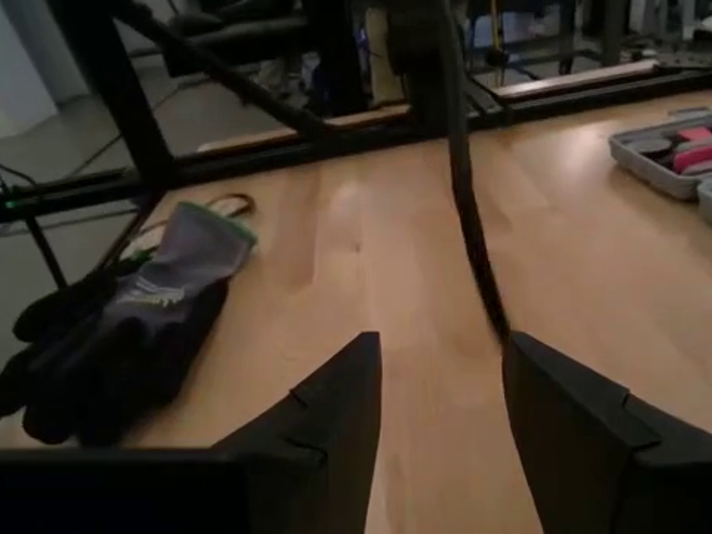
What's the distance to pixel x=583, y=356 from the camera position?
10.3 in
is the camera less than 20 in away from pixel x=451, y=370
yes
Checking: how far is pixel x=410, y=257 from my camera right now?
15.1 in
